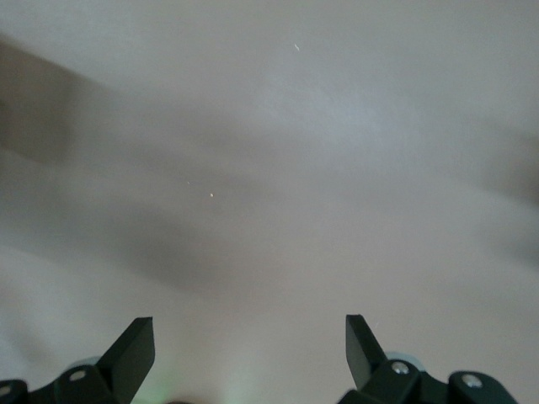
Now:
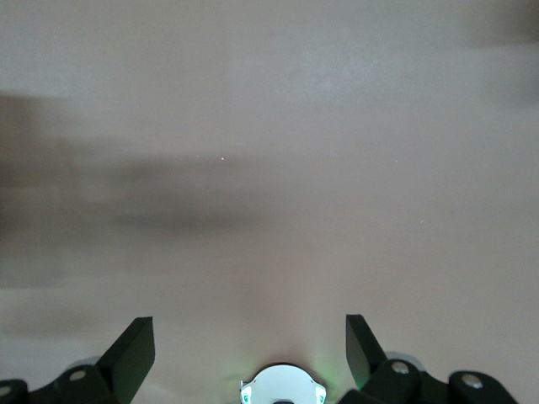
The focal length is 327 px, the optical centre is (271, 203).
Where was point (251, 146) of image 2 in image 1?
[242, 194]
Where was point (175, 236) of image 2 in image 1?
[133, 248]
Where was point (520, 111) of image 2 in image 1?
[503, 261]
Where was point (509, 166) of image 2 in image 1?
[475, 306]
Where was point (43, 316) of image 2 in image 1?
out of view
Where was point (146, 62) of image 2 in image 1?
[171, 73]
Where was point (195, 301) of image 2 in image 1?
[128, 317]
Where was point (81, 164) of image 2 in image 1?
[64, 142]
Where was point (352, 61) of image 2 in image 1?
[371, 154]
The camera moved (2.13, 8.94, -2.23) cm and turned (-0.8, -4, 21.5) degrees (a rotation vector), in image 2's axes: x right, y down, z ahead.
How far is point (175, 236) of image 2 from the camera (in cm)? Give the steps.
Same point in image 1: (133, 248)
Lens distortion: small
Without the rotation = (133, 248) rotated by (0.8, 4, -21.5) degrees = (183, 284)
Parallax in y = 284 - 236 = 48 px
Pixels from centre = 284 - 203 = 81 px
Depth = (focal length * move down - pixels from centre * move ahead) / parallax = (327 * 8.94 - 81 * (-2.23)) / 48 = (2923.38 - (-180.63)) / 48 = 3104.01 / 48 = 64.7 cm
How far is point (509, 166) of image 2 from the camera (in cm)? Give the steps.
Same point in image 1: (475, 306)
Lens distortion: small
Without the rotation = (475, 306) rotated by (0.8, 4, -21.5) degrees = (532, 216)
Parallax in y = 216 - 166 = 50 px
Pixels from centre = 216 - 203 = 13 px
Depth = (focal length * move down - pixels from centre * move ahead) / parallax = (327 * 8.94 - 13 * (-2.23)) / 50 = (2923.38 - (-28.99)) / 50 = 2952.37 / 50 = 59.0 cm
